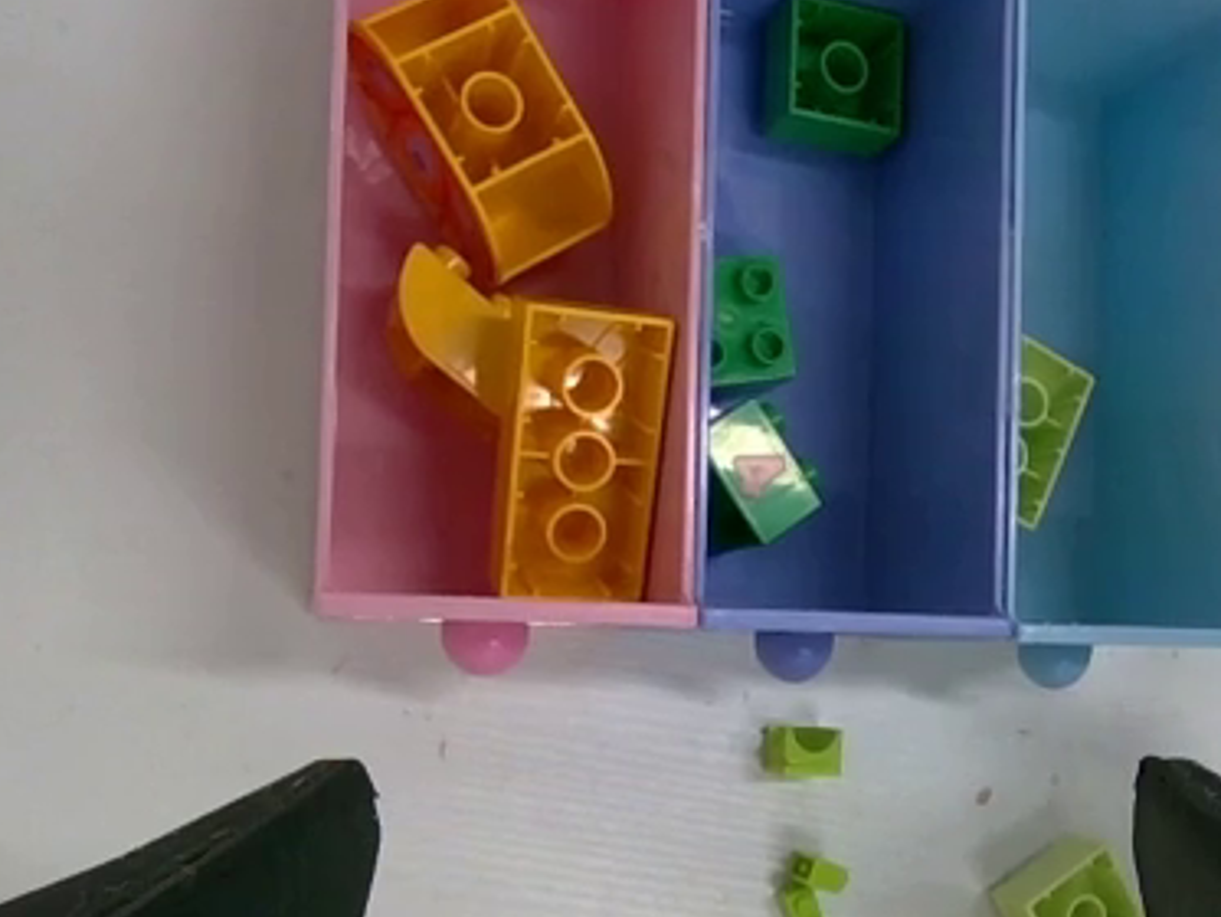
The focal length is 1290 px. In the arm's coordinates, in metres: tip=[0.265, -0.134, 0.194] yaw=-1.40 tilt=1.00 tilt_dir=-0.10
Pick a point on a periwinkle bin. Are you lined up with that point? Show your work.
Periwinkle bin: at (892, 243)
Going straight down, the gripper lands at: (490, 749)
Gap right in the picture ≈ 0.102 m
Gap up in the picture ≈ 0.135 m
Picture right, in the arm's axes = (cos(yaw), sin(yaw)) = (cos(-1.40), sin(-1.40)) = (0.170, -0.985)
Picture up, in the arm's axes = (-sin(yaw), cos(yaw)) = (0.985, 0.170)
Move = gap right × picture right + gap up × picture up = 0.102 × (0.170, -0.985) + 0.135 × (0.985, 0.170) = (0.150, -0.078) m
New position = tip + move = (0.265, -0.134) + (0.150, -0.078) = (0.415, -0.212) m
Length of the move = √(0.150² + (-0.078)²) = 0.169 m
Lined up (within 0.02 m)? 0.169 ≥ 0.02, so no
